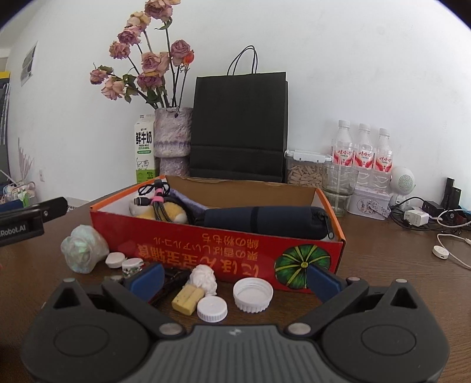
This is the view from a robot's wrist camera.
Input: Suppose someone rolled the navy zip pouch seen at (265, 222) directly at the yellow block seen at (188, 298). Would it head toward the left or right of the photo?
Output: left
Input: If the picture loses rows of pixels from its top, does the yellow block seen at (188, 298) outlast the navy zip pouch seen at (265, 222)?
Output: yes
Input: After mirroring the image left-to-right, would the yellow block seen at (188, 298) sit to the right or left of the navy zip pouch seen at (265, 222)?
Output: right
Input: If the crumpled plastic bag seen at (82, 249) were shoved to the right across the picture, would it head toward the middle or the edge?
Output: the middle
